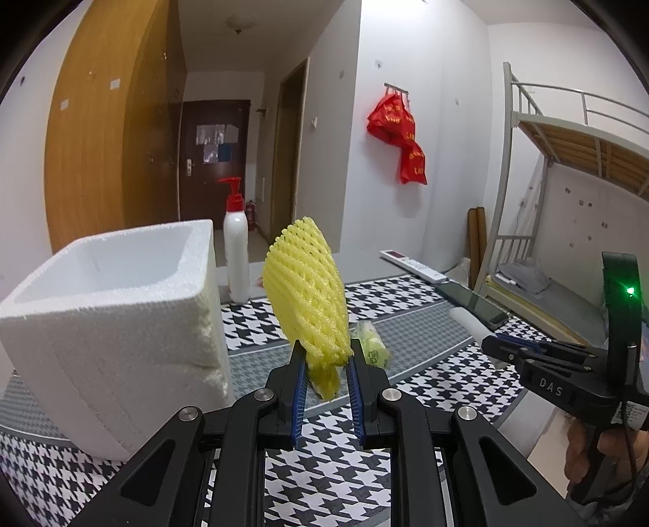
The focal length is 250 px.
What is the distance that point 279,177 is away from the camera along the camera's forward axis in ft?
8.616

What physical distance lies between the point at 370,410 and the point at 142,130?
75.22 inches

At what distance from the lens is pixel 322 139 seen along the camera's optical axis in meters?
1.555

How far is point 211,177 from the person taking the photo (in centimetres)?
320.5

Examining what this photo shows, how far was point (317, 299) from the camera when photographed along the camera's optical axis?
121 millimetres

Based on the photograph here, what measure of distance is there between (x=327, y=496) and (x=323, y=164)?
69.05 inches

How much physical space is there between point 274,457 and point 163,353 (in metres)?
0.140

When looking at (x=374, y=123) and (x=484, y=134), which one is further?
(x=484, y=134)

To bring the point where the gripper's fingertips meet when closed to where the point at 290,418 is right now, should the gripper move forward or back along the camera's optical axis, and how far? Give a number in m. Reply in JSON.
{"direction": "back", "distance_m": 0.059}

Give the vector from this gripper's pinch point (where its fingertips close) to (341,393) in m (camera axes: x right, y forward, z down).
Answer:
(0.016, 0.119, 0.085)

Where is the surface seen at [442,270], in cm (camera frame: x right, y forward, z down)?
(107.5, 213.8, -10.6)

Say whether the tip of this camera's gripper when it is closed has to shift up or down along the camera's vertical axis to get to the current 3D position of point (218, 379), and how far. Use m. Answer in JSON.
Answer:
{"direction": "down", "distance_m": 0.022}

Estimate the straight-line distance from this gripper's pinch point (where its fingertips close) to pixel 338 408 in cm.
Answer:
13.8

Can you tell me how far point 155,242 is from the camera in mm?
211

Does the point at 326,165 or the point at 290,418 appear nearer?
the point at 290,418

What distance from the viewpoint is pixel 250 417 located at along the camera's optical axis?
6.7 centimetres

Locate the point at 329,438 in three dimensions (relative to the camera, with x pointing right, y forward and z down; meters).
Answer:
(0.003, 0.199, 0.144)

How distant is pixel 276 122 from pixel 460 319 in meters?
2.936

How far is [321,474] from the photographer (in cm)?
16.3

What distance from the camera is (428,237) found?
1.867m

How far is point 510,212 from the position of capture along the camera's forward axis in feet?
5.895

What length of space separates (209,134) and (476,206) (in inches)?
140.86

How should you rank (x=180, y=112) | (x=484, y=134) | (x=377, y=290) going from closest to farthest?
(x=377, y=290) < (x=484, y=134) < (x=180, y=112)

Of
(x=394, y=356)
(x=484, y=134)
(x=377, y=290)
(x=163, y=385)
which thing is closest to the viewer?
(x=163, y=385)

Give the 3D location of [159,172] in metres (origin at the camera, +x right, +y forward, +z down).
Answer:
(-1.567, 1.793, -1.034)

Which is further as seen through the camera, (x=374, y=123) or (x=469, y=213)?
(x=469, y=213)

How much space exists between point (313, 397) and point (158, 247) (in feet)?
0.742
